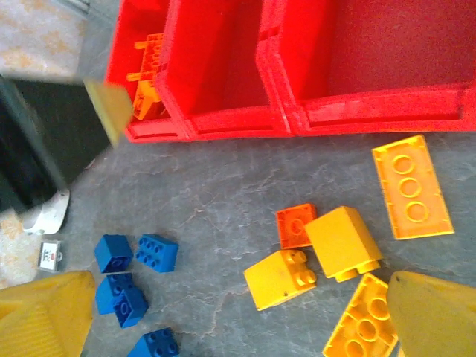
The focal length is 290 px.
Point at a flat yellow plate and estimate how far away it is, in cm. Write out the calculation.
Location: (410, 187)
Edge pixels: (397, 141), (424, 236)
Apparent size = √((424 − 397)² + (236 − 141)²) = 99 px
Actual size ≈ 6.4 cm
Depth = focal length × actual size / apparent size = 290 × 6.4 / 99 = 18.7 cm
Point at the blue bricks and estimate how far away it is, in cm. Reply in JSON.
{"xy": [114, 288], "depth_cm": 35.1}
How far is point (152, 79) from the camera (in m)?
0.31
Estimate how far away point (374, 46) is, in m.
0.23
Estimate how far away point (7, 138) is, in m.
0.13
